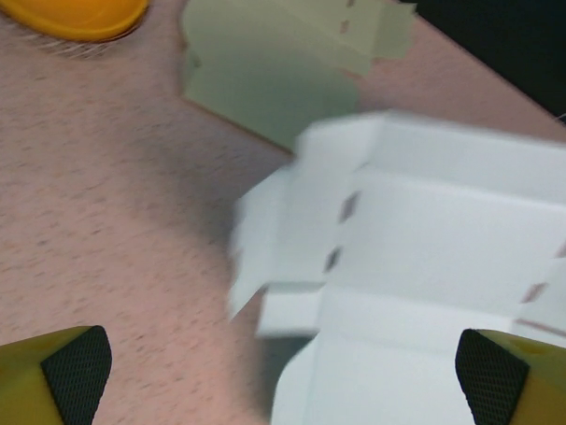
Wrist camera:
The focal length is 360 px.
### Compared with the paper box at (428, 231), is pixel (317, 129) farther from the camera? (Y/N)
N

### Compared with pixel (261, 153), is pixel (59, 188) farther from the camera? (Y/N)
N

### Compared with pixel (367, 237), is pixel (412, 54) farther from the camera? (Y/N)
Y

### distance camera pixel (322, 385)
In cm, please. A rough figure will do. Say it as you would aloud.
Thirty centimetres

### What's the distance to pixel (167, 276) from the camera position (cm)? A rough figure will do. Say it as you would aloud.
Twenty-nine centimetres

### Distance from pixel (59, 188) to the paper box at (428, 231) (cm)? A rough figure will do. Say it as you would aloud.
Twenty-seven centimetres

